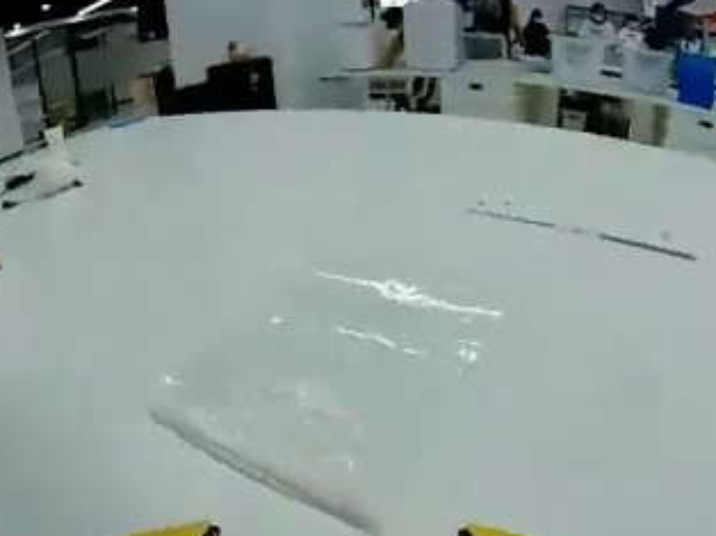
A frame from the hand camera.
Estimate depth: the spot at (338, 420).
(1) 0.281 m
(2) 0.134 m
(1) 0.281 m
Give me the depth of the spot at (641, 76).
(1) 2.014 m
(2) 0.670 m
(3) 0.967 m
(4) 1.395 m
(1) 2.014 m
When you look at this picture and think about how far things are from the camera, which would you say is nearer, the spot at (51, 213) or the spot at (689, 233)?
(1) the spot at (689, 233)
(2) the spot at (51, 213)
(1) the spot at (689, 233)
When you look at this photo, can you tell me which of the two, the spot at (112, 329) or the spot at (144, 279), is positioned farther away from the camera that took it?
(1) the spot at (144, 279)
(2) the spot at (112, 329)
(1) the spot at (144, 279)
